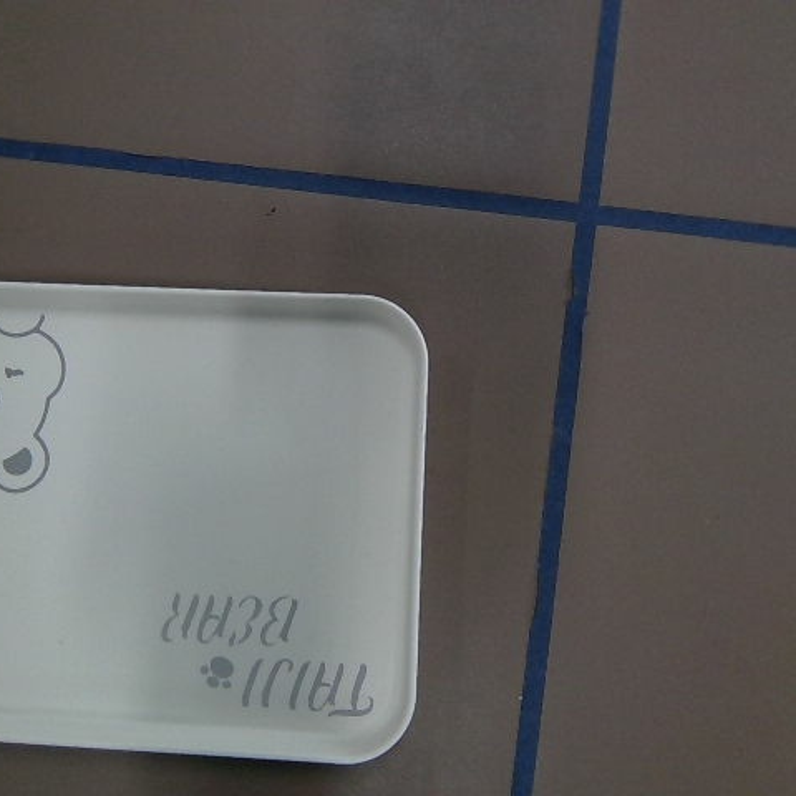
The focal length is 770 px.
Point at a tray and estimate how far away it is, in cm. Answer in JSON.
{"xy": [121, 513], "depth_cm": 38.4}
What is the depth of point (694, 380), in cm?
38.3
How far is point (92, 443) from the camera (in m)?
0.387
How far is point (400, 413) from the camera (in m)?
0.383
